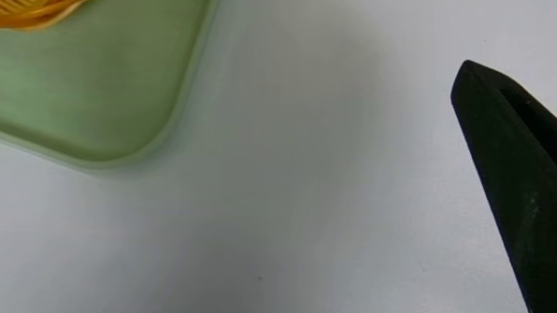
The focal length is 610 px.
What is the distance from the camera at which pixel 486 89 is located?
10.7 centimetres

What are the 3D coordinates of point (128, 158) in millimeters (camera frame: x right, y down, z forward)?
(-62, 1, 243)

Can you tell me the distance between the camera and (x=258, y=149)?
24.4cm

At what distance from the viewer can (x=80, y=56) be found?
24.9 cm

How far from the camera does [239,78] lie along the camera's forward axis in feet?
0.810

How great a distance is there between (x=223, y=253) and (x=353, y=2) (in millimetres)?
112

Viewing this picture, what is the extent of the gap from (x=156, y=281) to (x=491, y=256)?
0.406 feet

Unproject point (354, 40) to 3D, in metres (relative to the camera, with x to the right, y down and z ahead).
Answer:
(0.029, -0.046, 0.245)

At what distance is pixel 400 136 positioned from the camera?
0.242m

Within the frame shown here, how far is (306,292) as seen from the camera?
0.783ft

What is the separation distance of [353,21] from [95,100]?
110 mm

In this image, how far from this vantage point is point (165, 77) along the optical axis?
24.7cm

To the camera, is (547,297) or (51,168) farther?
(51,168)

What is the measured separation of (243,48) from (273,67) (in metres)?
0.015

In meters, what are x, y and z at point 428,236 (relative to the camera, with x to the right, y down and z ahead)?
(0.053, 0.029, 0.238)

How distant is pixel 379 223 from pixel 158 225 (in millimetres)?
85

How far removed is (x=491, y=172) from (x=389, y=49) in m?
0.145

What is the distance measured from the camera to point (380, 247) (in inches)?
9.39

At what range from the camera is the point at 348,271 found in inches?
9.38

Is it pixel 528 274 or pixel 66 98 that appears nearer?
pixel 528 274
